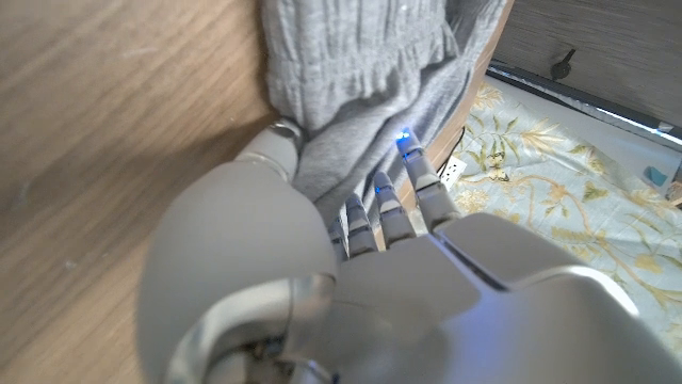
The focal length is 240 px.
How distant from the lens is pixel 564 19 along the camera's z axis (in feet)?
3.900

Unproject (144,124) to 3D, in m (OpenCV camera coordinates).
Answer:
(-0.072, -0.026, 0.090)

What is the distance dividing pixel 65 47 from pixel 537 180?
2.696 feet

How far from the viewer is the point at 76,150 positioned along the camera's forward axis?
0.079 meters

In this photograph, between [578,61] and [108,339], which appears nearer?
[108,339]

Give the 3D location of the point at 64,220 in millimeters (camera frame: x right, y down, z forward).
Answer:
(-100, 7, 87)

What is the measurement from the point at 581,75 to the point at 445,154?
1.410 metres

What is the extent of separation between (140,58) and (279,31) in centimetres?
4.9

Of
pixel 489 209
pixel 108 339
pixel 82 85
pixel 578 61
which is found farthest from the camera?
pixel 578 61

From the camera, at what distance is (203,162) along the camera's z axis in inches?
4.57

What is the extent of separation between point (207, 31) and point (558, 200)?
0.796 meters

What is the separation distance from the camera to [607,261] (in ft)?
1.730

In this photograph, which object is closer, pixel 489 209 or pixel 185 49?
pixel 185 49

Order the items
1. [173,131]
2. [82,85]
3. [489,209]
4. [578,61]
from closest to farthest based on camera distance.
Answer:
[82,85] → [173,131] → [489,209] → [578,61]

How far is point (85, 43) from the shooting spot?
0.224 feet

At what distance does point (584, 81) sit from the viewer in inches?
51.84

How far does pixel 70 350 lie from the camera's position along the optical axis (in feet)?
0.386

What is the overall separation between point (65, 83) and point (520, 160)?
82.3 cm

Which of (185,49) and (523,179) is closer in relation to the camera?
(185,49)

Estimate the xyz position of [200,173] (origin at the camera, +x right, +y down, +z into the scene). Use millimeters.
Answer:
(-67, -11, 119)

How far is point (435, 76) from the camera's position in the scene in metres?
0.142

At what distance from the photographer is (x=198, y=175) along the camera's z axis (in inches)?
4.66

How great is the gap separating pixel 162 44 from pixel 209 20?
0.060ft
